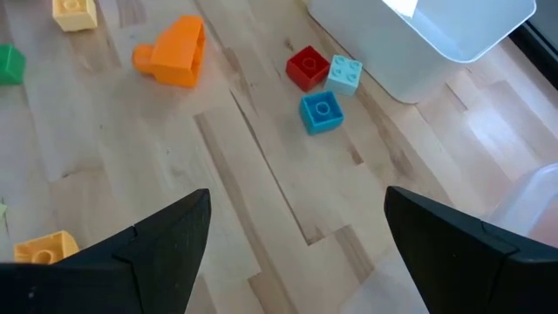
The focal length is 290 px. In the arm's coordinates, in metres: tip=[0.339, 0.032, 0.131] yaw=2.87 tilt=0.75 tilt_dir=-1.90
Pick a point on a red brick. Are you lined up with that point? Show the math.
Red brick: at (307, 67)
Spot straight below the gripper: (281, 240)
Offset right in the image ≈ 0.026 m
Offset up in the image ≈ 0.168 m
Image right, in the arm's axes = (cos(yaw), sin(yaw)) = (cos(2.87), sin(2.87)) = (-0.963, 0.268)
Image up, in the arm's axes = (-sin(yaw), cos(yaw)) = (-0.268, -0.963)
Move = offset right * image right + offset up * image up = 0.026 * (-0.963, 0.268) + 0.168 * (-0.268, -0.963) = (-0.070, -0.155) m
Goal = tip + move = (0.339, 0.032) + (-0.070, -0.155) = (0.269, -0.123) m
Length of the move = sqrt((-0.070)^2 + (-0.155)^2) = 0.170 m
Lined up (within 0.02 m)? 0.170 >= 0.02, so no
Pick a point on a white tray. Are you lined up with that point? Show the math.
White tray: at (410, 64)
Spot straight below the gripper: (281, 240)
Offset right in the image ≈ 0.117 m
Offset up in the image ≈ 0.152 m
Image right, in the arm's axes = (cos(yaw), sin(yaw)) = (cos(2.87), sin(2.87)) = (-0.963, 0.268)
Image up, in the arm's axes = (-sin(yaw), cos(yaw)) = (-0.268, -0.963)
Move = offset right * image right + offset up * image up = 0.117 * (-0.963, 0.268) + 0.152 * (-0.268, -0.963) = (-0.153, -0.115) m
Goal = tip + move = (0.339, 0.032) + (-0.153, -0.115) = (0.186, -0.083) m
Length of the move = sqrt((-0.153)^2 + (-0.115)^2) = 0.191 m
Lined up (within 0.02 m)? 0.191 >= 0.02, so no
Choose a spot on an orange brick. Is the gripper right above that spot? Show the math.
Orange brick: at (173, 52)
Spot straight below the gripper: (281, 240)
Offset right in the image ≈ -0.102 m
Offset up in the image ≈ 0.162 m
Image right, in the arm's axes = (cos(yaw), sin(yaw)) = (cos(2.87), sin(2.87)) = (-0.963, 0.268)
Image up, in the arm's axes = (-sin(yaw), cos(yaw)) = (-0.268, -0.963)
Move = offset right * image right + offset up * image up = -0.102 * (-0.963, 0.268) + 0.162 * (-0.268, -0.963) = (0.055, -0.183) m
Goal = tip + move = (0.339, 0.032) + (0.055, -0.183) = (0.394, -0.151) m
Length of the move = sqrt(0.055^2 + (-0.183)^2) = 0.191 m
Lined up (within 0.02 m)? 0.191 >= 0.02, so no
